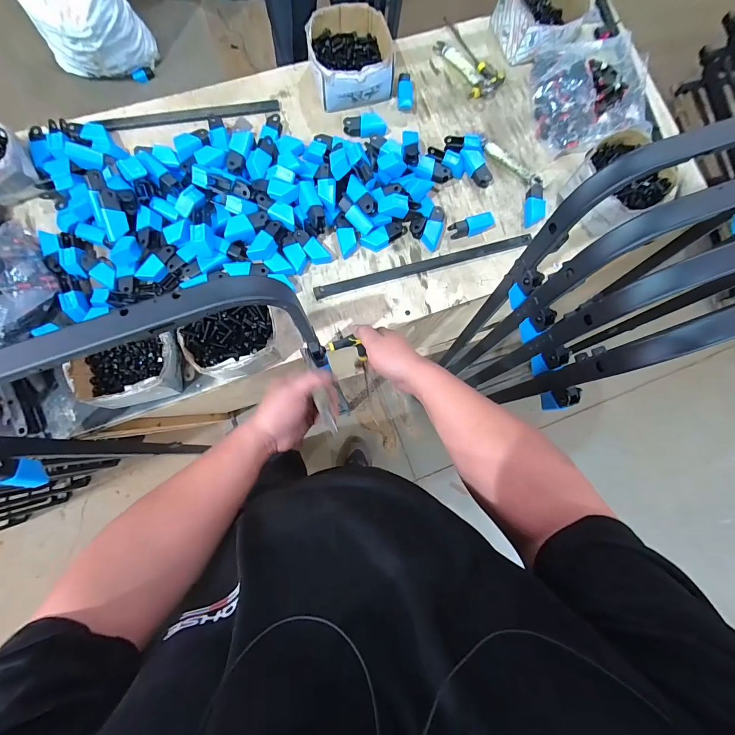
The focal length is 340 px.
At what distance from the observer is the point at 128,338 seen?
1.060ft

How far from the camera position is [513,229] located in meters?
0.69

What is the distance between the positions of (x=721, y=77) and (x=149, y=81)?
280.9 centimetres

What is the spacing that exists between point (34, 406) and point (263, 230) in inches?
20.37

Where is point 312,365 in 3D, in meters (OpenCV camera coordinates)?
(-0.079, -0.003, 0.481)

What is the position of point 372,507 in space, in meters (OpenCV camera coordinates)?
(0.005, 0.134, 0.322)

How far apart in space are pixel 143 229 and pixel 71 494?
121.9 centimetres

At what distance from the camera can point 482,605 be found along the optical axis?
23.5cm

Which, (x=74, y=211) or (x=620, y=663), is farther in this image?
(x=74, y=211)

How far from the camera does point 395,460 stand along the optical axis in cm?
134.1

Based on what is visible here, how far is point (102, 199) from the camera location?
586mm

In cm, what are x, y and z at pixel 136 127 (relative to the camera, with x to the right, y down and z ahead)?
(-46.9, -48.7, 68.1)

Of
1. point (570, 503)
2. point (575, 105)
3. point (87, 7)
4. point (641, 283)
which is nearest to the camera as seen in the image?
point (570, 503)

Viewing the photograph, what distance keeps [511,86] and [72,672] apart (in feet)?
3.71

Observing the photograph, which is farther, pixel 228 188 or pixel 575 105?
pixel 575 105

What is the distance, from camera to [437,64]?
0.76 meters

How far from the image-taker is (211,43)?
1649 millimetres

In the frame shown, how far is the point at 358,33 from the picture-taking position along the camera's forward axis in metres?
0.71

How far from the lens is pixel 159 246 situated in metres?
0.63

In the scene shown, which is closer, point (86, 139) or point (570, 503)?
point (570, 503)

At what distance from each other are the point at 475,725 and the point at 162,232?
763mm

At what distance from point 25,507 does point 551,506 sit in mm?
1710

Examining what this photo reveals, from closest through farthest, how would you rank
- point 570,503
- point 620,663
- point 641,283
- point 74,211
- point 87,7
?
point 620,663 → point 570,503 → point 641,283 → point 74,211 → point 87,7
